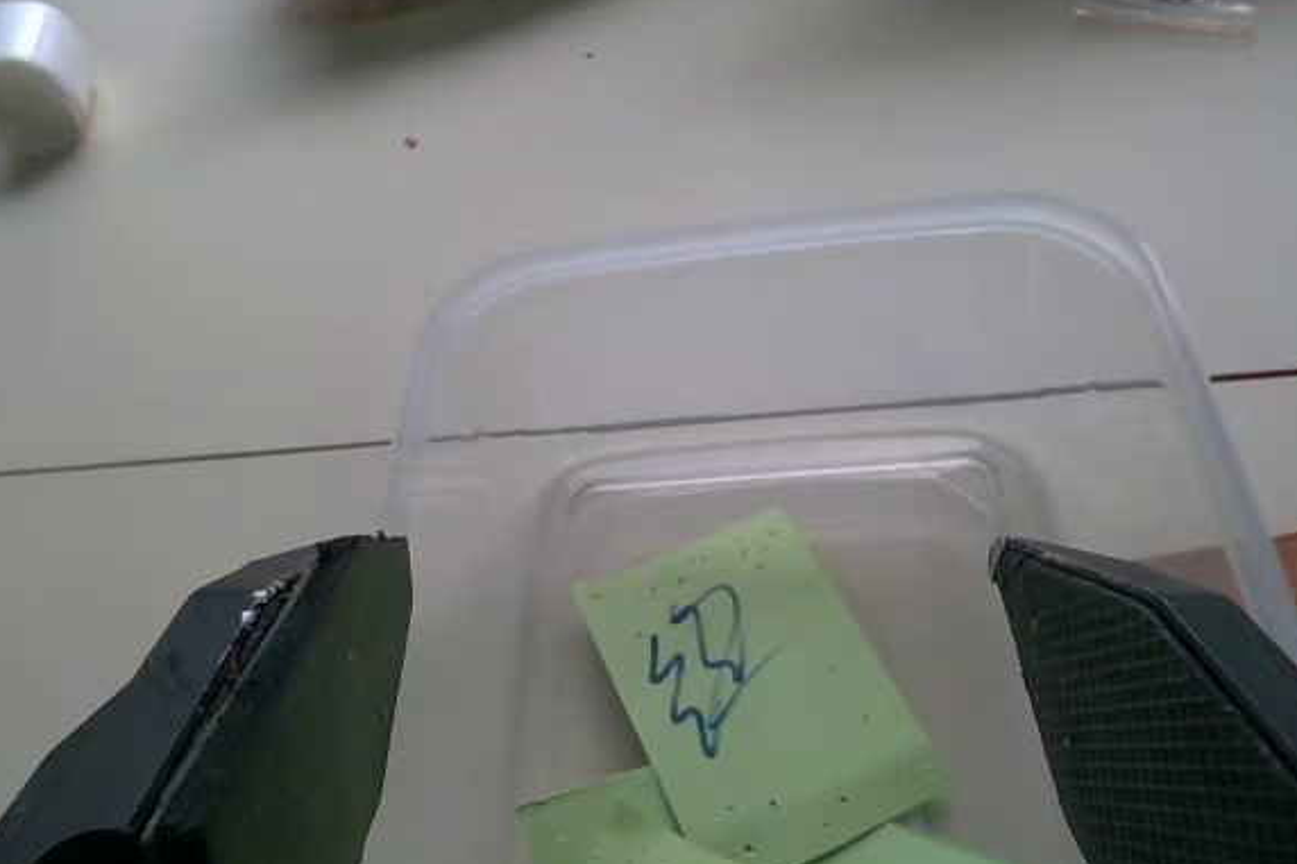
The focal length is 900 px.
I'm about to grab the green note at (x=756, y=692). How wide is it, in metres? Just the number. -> 0.049
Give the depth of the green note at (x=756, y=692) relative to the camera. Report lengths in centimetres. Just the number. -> 17.7
